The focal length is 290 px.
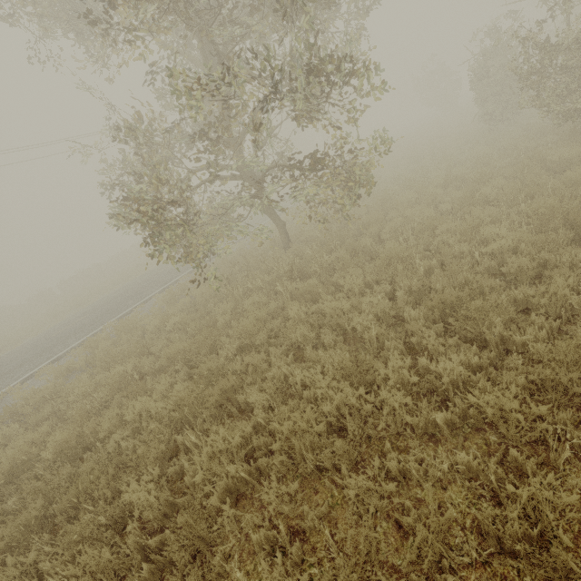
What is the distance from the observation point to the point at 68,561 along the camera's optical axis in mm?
3539

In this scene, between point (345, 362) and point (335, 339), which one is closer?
point (345, 362)

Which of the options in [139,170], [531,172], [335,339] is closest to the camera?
[335,339]

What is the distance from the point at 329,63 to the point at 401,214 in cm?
523

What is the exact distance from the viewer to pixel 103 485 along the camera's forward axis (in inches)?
157

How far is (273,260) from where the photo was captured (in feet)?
31.3

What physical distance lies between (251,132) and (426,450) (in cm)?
699

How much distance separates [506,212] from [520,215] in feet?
0.97

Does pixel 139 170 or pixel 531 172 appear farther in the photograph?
pixel 139 170

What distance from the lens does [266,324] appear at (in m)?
6.73

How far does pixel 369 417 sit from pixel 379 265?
375cm

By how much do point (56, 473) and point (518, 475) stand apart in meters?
6.82

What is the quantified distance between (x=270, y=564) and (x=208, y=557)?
0.79 metres

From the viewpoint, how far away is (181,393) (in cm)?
493

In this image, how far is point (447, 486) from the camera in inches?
114

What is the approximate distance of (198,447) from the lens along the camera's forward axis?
448 centimetres

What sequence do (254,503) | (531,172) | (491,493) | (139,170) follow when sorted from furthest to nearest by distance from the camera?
1. (139,170)
2. (531,172)
3. (254,503)
4. (491,493)

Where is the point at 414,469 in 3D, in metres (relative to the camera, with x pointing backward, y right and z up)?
(-2.94, 1.26, -1.82)

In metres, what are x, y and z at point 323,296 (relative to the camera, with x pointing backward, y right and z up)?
(-6.61, 0.75, -0.13)

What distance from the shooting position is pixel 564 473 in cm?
259

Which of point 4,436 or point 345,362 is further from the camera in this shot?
point 4,436

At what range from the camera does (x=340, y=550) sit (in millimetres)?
2797
